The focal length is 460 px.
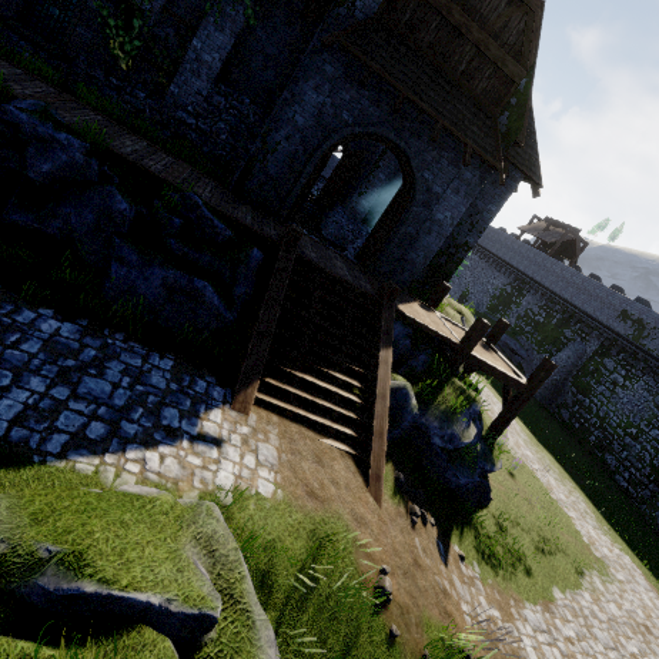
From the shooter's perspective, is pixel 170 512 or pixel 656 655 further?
pixel 656 655

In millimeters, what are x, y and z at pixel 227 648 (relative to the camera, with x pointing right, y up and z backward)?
(-941, -3018, -4635)

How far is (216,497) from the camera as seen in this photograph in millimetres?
6143

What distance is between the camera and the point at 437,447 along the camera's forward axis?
1205cm

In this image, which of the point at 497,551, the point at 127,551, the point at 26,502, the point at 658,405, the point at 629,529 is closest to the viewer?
the point at 127,551

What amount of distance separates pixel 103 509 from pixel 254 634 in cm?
199

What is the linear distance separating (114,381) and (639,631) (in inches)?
644

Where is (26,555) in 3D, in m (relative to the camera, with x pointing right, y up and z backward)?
(-2.47, -1.85, -4.11)

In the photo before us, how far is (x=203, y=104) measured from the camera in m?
14.3

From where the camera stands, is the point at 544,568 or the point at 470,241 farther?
the point at 470,241

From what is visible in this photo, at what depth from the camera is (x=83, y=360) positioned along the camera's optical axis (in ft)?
23.5

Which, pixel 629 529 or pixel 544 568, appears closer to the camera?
pixel 544 568

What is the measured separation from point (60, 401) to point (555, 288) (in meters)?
40.7

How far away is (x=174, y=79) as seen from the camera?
13840 mm

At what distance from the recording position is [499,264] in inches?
1904

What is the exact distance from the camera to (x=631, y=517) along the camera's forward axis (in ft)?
75.4

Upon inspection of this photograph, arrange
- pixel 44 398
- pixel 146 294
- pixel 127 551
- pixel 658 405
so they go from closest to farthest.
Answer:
pixel 127 551 < pixel 44 398 < pixel 146 294 < pixel 658 405

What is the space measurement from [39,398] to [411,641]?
6605mm

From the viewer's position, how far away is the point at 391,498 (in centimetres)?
941

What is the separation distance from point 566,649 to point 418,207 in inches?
479

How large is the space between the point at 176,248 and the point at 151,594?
6.33 metres

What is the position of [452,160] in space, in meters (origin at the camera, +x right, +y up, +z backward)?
(3.77, 5.13, -13.24)

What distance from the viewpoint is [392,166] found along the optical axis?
21.1 meters
